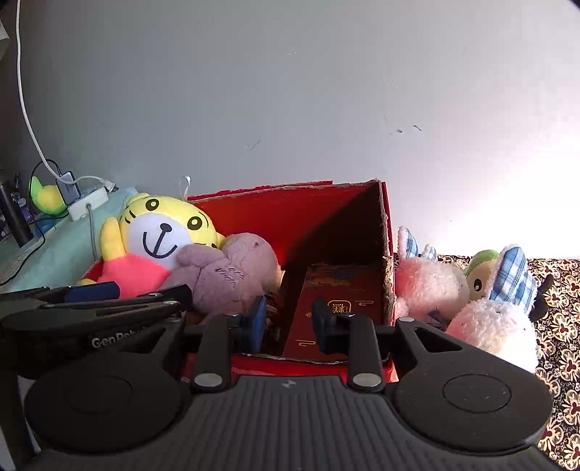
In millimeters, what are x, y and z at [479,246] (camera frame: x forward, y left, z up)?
(315, -270, -15)

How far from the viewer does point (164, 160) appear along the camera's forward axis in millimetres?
450

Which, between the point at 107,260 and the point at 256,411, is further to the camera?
the point at 107,260

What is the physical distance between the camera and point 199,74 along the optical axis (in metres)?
0.329

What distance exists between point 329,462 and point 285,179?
0.370 meters

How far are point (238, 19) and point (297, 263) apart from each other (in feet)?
1.105

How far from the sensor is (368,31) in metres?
0.228

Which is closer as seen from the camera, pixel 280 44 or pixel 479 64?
pixel 479 64

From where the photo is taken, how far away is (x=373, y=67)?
0.831ft

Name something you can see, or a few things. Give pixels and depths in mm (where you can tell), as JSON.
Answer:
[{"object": "black-and-gold patterned cloth", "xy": [558, 326]}, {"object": "green-capped plush toy", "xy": [479, 275], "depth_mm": 215}]

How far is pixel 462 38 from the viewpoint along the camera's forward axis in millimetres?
189

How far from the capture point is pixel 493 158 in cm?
24.9

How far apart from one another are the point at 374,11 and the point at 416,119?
0.455ft

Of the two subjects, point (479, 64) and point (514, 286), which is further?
point (479, 64)

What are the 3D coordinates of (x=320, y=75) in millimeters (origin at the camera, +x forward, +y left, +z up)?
(281, -37, 192)

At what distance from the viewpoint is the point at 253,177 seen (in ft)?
1.315

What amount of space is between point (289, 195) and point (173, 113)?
0.269m

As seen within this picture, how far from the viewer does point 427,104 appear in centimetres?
25.3
